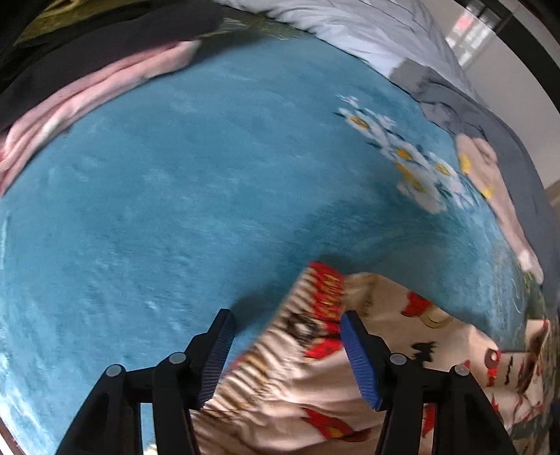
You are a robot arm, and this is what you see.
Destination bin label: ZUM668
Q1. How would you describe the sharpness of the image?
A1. Slightly soft and grainy

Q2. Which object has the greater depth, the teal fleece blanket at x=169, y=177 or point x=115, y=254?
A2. the teal fleece blanket at x=169, y=177

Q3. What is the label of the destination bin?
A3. ZUM668

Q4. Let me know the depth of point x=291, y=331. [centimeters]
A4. 10.7 centimetres

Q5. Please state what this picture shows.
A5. A black two-fingered gripper is positioned above a beige cloth with red and dark patterns, which lies on a blue surface with white and yellow flowers, with other fabrics around the edges.

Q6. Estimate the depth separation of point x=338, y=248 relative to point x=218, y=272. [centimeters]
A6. 2.8 centimetres

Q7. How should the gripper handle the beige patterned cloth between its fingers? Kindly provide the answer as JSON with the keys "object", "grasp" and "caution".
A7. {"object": "beige patterned cloth", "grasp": "pinch a raised fold between the two fingers", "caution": "lift slowly to avoid dragging the blue fabric beneath"}

